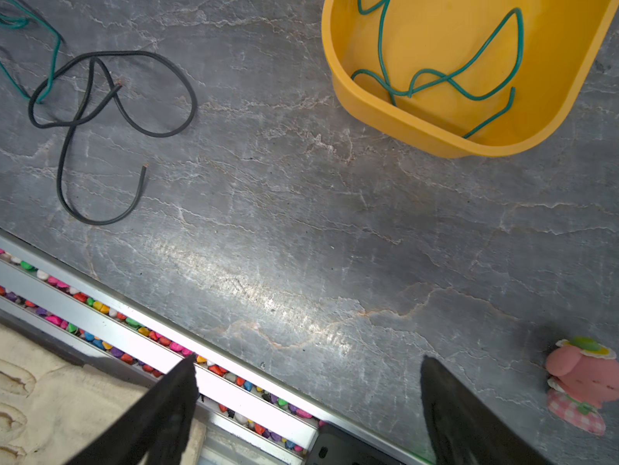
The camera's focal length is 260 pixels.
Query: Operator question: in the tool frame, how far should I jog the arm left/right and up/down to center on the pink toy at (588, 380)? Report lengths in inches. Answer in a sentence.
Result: The in-plane displacement from the gripper axis to the pink toy at (588, 380) amounts to 8.3 in right and 3.8 in down.
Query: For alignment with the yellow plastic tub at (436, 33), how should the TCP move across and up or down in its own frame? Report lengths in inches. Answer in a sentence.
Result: The in-plane displacement from the gripper axis to the yellow plastic tub at (436, 33) amounts to 4.4 in right and 4.8 in up.
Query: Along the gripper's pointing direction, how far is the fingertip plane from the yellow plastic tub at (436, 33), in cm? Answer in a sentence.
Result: In the gripper's forward direction, the gap from the tips to the yellow plastic tub at (436, 33) measures 20.1 cm.
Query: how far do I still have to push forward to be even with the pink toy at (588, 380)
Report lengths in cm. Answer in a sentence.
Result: Depth-wise, along the approach, the pink toy at (588, 380) lies in front of the fingers by 6.0 cm.
